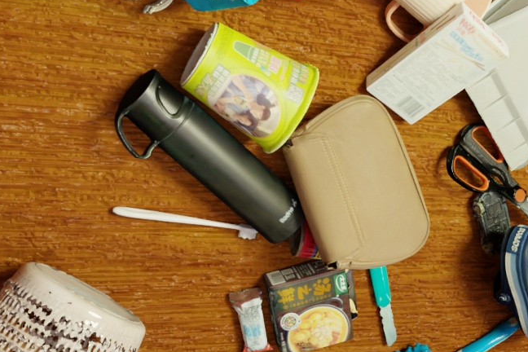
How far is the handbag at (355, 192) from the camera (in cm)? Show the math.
Opposite edges: (328, 108), (386, 266)
Actual size across the view ≈ 20.4 cm
Size in pixels = √((386 − 328)² + (266 − 108)²) = 168 px
Focal length ≈ 750 px
Distance = focal length × actual size ÷ size in pixels = 750 × 20.4 ÷ 168 = 91.1 cm
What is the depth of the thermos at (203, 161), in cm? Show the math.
Opposite edges: (123, 95), (293, 236)
Actual size across the view ≈ 25.3 cm
Size in pixels = √((293 − 123)² + (236 − 95)²) = 221 px
Distance = focal length × actual size ÷ size in pixels = 750 × 25.3 ÷ 221 = 85.9 cm
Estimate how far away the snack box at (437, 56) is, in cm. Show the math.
Opposite edges: (388, 107), (488, 25)
Actual size across the view ≈ 15.6 cm
Size in pixels = √((488 − 388)² + (107 − 25)²) = 129 px
Distance = focal length × actual size ÷ size in pixels = 750 × 15.6 ÷ 129 = 90.7 cm
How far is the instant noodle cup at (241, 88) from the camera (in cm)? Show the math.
Opposite edges: (191, 54), (303, 116)
Actual size across the view ≈ 14.1 cm
Size in pixels = √((303 − 191)² + (116 − 54)²) = 128 px
Distance = focal length × actual size ÷ size in pixels = 750 × 14.1 ÷ 128 = 82.6 cm
